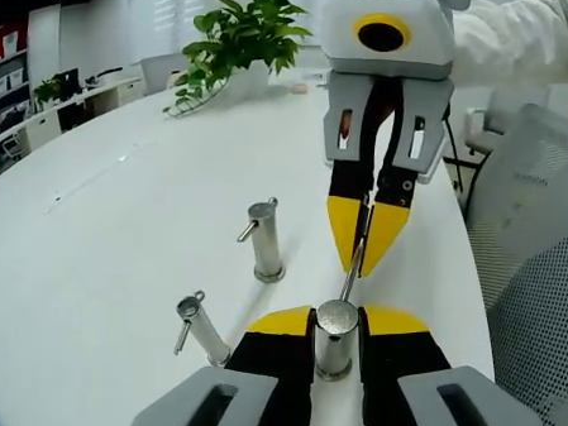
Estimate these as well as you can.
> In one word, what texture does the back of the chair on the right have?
Mesh
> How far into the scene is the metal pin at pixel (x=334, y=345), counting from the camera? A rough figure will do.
I'd estimate 12 cm.
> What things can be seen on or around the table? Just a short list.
Metal posts, robot grippers, a potted plant, chairs
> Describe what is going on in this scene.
Two robot grippers with yellow fingertips are working over a white table in what looks like an office. The nearer one is around a silver metal post, while the other holds a thin metal piece close to it. Two more metal posts stand to the left, and a green plant sits further back.
